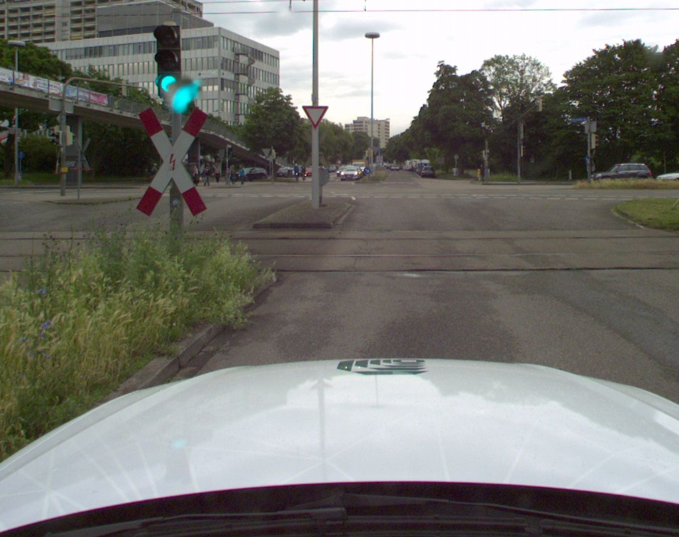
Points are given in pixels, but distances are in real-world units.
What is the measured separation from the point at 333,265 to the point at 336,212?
7.56 m

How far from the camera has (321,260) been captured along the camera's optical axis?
9.02 m

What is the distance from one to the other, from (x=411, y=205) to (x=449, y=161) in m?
59.3

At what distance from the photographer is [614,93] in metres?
47.0

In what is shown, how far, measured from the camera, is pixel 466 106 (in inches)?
2426

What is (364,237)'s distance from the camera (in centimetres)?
1176

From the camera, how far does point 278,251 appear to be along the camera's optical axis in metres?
9.96

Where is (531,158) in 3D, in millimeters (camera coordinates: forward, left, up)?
(58741, -22101, 12216)

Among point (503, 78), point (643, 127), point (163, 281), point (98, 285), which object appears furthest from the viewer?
point (503, 78)

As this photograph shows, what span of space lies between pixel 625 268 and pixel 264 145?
152ft

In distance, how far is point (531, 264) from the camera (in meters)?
8.30

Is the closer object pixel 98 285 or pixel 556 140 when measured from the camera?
pixel 98 285

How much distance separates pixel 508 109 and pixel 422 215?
48.9m

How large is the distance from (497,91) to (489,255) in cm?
5789

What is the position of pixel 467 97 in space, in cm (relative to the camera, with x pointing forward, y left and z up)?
(6166, -1565, 2015)

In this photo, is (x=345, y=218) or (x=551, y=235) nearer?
(x=551, y=235)

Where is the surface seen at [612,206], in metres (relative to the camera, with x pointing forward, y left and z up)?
(17.05, -9.03, 1.95)

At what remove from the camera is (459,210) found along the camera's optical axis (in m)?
16.7

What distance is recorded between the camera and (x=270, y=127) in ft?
162

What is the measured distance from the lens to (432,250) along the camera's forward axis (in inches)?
385

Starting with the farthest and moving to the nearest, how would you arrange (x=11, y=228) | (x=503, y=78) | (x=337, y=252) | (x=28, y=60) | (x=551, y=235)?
(x=503, y=78) > (x=28, y=60) > (x=11, y=228) > (x=551, y=235) > (x=337, y=252)

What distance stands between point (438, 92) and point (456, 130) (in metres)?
7.32
